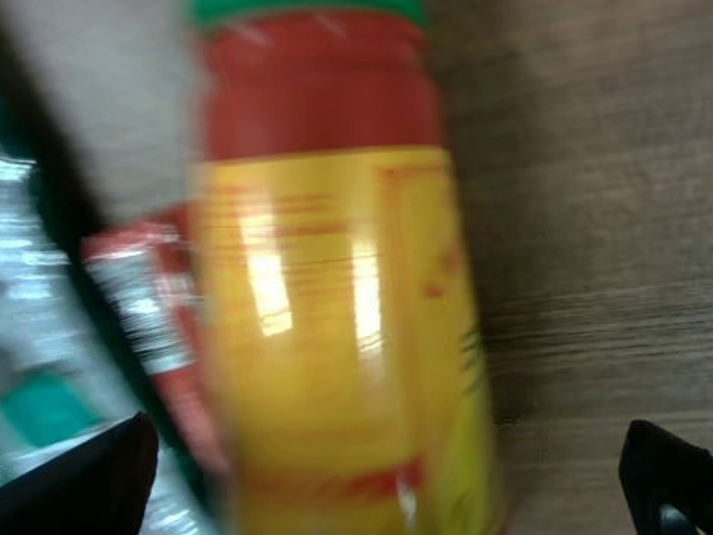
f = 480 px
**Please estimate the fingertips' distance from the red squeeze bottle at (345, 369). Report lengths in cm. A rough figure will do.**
3 cm, roughly.

